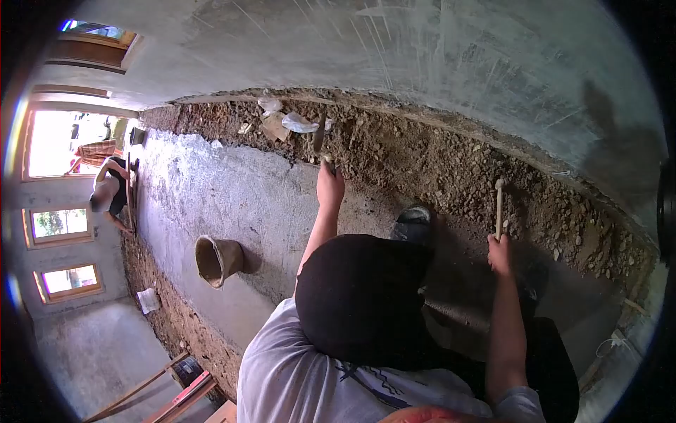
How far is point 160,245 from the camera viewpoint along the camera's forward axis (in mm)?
1360

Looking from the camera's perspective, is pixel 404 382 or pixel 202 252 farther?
pixel 202 252

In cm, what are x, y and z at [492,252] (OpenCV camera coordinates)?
(42.0, 11.2, 49.8)

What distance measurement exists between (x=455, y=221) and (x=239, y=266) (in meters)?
0.92

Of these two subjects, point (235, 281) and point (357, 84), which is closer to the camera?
point (357, 84)

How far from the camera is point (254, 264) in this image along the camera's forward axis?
928mm

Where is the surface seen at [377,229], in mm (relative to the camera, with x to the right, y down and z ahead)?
(114, 56, 727)

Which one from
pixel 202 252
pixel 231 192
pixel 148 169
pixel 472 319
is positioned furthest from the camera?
pixel 148 169

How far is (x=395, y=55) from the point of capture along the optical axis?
324 millimetres

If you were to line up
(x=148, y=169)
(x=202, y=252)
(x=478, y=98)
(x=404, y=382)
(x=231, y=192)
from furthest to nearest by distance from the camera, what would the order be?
(x=148, y=169), (x=231, y=192), (x=202, y=252), (x=478, y=98), (x=404, y=382)

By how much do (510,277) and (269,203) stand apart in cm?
89.6

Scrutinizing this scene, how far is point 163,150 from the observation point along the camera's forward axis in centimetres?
129.3

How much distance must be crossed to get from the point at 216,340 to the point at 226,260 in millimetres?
884

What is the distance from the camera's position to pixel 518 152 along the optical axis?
505mm

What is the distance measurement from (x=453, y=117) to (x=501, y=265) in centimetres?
43.6

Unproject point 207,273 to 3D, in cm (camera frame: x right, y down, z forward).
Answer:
(-66.2, 29.4, 87.7)

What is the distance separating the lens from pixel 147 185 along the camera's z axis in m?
1.45

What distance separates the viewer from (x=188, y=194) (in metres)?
1.13

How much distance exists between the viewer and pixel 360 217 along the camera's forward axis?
75.0 cm

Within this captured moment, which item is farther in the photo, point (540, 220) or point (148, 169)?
point (148, 169)

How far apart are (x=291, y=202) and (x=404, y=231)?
17.96 inches

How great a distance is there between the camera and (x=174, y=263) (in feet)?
4.13

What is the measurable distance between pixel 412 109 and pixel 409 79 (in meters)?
0.20
